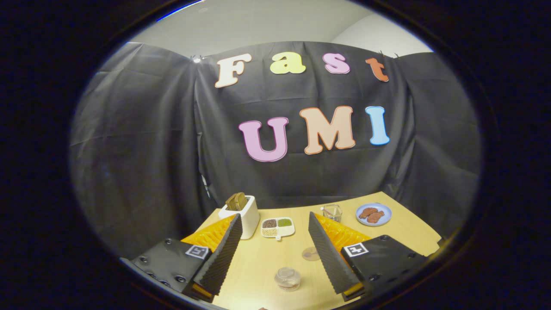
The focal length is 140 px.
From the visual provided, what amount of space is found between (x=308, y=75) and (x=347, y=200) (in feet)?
2.98

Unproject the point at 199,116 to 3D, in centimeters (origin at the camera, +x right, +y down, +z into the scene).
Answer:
(-52.3, -33.0, 78.1)

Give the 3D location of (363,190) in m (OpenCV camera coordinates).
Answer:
(0.574, 0.231, 0.825)

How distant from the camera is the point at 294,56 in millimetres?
694

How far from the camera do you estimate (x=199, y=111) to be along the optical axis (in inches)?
30.11

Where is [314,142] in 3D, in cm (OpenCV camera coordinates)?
(20.4, -12.1, 79.0)

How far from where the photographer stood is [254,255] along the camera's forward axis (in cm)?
40.5

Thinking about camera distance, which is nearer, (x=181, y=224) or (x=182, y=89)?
(x=181, y=224)

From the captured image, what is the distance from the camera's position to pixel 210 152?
0.81 m

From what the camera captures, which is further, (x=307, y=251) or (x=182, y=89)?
(x=182, y=89)

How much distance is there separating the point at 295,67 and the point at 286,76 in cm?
10.7

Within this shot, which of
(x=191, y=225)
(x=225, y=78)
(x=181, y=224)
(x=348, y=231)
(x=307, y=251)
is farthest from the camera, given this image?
(x=225, y=78)

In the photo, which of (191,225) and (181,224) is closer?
(181,224)

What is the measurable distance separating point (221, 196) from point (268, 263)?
642mm

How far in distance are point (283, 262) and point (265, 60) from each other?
4.046 feet

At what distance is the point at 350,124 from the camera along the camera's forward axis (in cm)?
76.2

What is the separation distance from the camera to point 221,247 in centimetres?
7.5

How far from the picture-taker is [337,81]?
72.6cm

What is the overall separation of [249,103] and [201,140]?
405 mm

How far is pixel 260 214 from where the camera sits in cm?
71.5

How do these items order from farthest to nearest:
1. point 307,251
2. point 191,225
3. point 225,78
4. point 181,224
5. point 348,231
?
point 225,78, point 191,225, point 181,224, point 307,251, point 348,231

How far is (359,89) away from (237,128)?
0.86 m

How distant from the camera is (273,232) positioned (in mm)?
539
